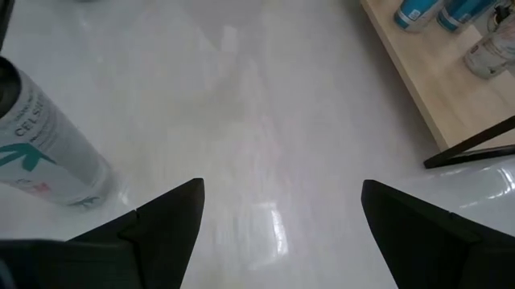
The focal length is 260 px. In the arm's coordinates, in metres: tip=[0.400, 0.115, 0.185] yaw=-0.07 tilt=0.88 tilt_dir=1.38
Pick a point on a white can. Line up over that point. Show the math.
White can: pixel (54, 167)
Spot straight below the gripper: (244, 252)
Gap right in the picture: about -0.138 m
Gap up in the picture: about 0.034 m
Picture right, in the arm's axes = (cos(yaw), sin(yaw)) = (cos(-0.07), sin(-0.07)) = (0.998, -0.070)
Picture up, in the arm's axes = (-sin(yaw), cos(yaw)) = (0.070, 0.998)
Move = gap right * picture right + gap up * picture up = -0.138 * (0.998, -0.070) + 0.034 * (0.070, 0.998) = (-0.135, 0.044) m
Goal = tip + move = (0.400, 0.115) + (-0.135, 0.044) = (0.265, 0.159) m
Distance to move = sqrt((-0.135)^2 + 0.044^2) = 0.142 m
Lined up before moving (within 0.02 m)? 0.142 >= 0.02, so no
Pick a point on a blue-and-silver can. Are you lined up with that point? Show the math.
Blue-and-silver can: pixel (417, 11)
Spot straight below the gripper: (244, 252)
Gap right in the picture: about 0.237 m
Gap up in the picture: about 0.323 m
Picture right, in the arm's axes = (cos(yaw), sin(yaw)) = (cos(-0.07), sin(-0.07)) = (0.998, -0.070)
Picture up, in the arm's axes = (-sin(yaw), cos(yaw)) = (0.070, 0.998)
Move = gap right * picture right + gap up * picture up = 0.237 * (0.998, -0.070) + 0.323 * (0.070, 0.998) = (0.259, 0.306) m
Goal = tip + move = (0.400, 0.115) + (0.259, 0.306) = (0.659, 0.421) m
Distance to move = sqrt(0.259^2 + 0.306^2) = 0.401 m
Lined up (within 0.02 m)? 0.401 >= 0.02, so no
